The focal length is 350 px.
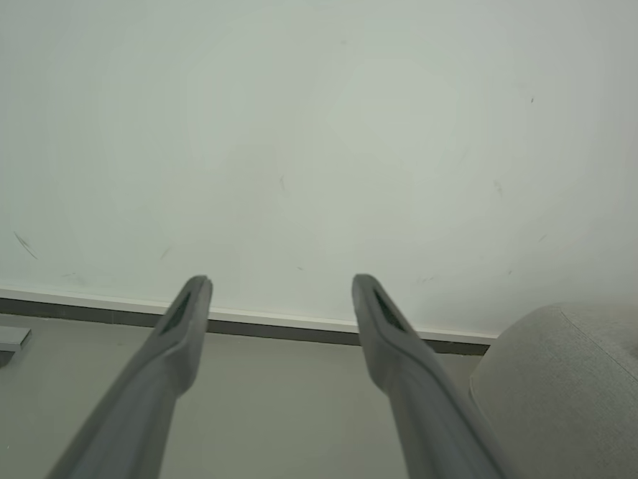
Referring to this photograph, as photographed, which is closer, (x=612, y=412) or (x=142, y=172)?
(x=612, y=412)

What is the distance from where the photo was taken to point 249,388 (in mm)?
676

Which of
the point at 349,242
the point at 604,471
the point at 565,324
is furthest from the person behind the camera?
the point at 349,242

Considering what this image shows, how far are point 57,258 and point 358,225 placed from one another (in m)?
0.604

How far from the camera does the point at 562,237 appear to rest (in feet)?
2.722

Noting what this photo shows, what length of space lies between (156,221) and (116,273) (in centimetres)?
15.4

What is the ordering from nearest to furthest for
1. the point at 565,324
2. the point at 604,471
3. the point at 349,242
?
the point at 604,471 → the point at 565,324 → the point at 349,242

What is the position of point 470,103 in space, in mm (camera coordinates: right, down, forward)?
(262, -235, 652)

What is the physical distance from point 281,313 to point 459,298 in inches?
16.69

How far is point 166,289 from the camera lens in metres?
0.702

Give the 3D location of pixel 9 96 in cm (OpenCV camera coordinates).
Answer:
(-48.8, -23.1, 49.2)

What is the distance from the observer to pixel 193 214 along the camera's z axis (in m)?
0.641

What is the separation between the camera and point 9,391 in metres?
0.510

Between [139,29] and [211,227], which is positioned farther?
[211,227]

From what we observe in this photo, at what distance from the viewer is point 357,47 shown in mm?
574

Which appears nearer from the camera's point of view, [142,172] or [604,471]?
[604,471]

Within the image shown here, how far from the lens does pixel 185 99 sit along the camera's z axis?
552 mm

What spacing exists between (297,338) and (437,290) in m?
0.346

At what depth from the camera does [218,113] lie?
573mm

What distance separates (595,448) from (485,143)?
0.501m

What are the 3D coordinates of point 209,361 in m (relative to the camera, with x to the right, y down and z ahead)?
(-0.231, 0.259, 0.705)

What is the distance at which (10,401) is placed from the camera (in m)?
0.497

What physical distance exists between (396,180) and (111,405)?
0.671 m
